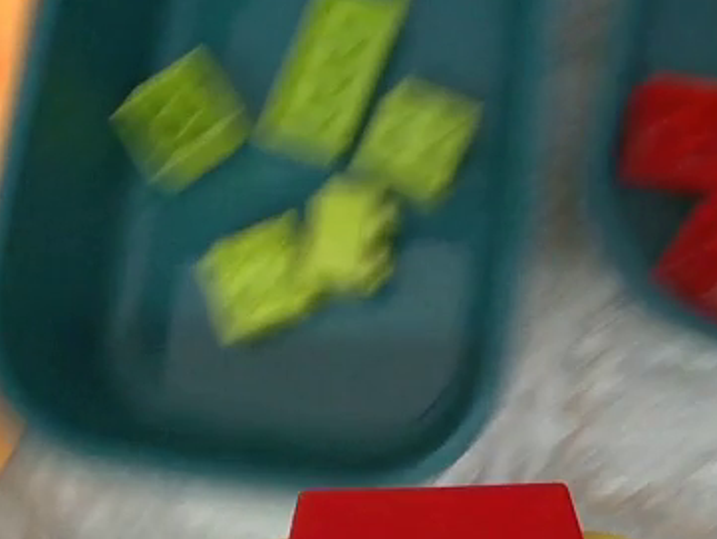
Give me the depth of pixel <34, 58>. Give it in centimetres.
Answer:
25.8
the depth at pixel <706, 88> (centimetres)?
Answer:
25.8
So how far away from us is pixel <465, 301> in this picture (centimetres)?
Answer:
28.0
